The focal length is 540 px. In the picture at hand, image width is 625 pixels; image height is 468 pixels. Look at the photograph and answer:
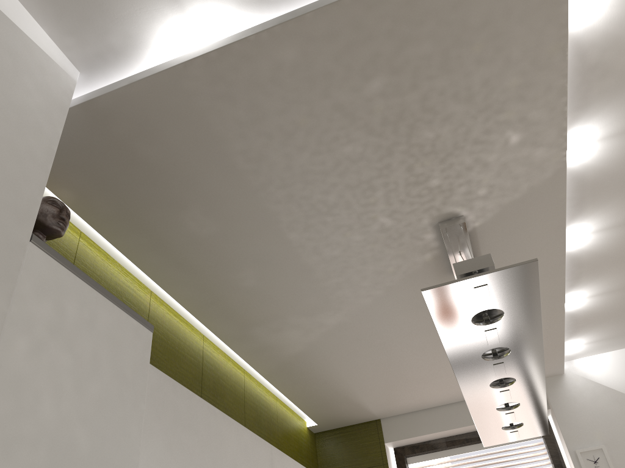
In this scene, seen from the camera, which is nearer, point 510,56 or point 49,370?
point 49,370

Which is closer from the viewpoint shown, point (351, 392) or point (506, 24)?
point (506, 24)

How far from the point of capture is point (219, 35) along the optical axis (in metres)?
1.70

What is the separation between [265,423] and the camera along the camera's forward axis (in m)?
3.53

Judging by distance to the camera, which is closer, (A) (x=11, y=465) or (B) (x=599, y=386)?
(A) (x=11, y=465)

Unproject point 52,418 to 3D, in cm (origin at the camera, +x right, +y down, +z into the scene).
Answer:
(-59, 42, 123)

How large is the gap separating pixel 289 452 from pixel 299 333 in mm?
1200

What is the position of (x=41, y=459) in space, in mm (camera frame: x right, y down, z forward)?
(-586, 488, 1168)

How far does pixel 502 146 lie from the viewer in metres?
2.07

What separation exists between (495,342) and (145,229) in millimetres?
1434

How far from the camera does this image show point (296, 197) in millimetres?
2187

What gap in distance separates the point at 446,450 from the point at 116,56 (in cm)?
370

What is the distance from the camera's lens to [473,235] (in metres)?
2.50

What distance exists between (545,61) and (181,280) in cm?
178

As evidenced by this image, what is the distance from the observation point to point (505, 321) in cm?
173

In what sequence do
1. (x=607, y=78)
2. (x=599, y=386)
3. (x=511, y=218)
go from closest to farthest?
(x=607, y=78) < (x=511, y=218) < (x=599, y=386)

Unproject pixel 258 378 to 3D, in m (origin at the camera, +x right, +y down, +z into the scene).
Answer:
(-0.36, 0.96, 3.59)

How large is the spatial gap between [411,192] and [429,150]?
23 centimetres

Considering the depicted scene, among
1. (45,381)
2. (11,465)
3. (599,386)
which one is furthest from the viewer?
(599,386)

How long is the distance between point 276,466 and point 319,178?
1489 millimetres

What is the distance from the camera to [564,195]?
2337mm

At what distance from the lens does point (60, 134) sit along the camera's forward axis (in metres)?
1.56

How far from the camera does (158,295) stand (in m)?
2.72
